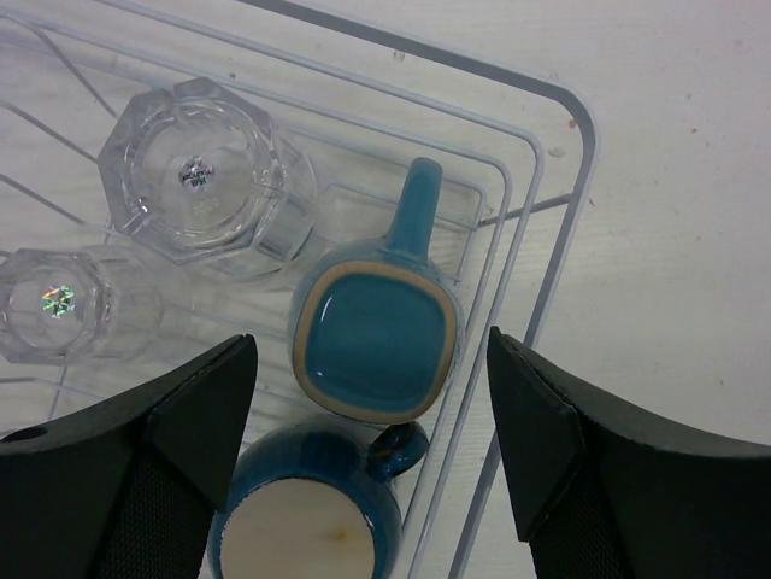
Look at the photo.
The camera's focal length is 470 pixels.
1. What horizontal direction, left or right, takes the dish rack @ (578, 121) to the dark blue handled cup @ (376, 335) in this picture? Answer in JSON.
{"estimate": "left"}
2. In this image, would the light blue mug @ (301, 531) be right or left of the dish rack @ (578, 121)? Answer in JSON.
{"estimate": "left"}
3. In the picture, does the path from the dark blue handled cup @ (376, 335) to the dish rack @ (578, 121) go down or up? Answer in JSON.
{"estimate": "up"}
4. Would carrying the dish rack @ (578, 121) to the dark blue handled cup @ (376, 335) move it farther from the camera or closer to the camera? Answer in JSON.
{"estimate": "closer"}
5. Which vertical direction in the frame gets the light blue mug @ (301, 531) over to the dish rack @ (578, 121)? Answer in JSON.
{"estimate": "up"}
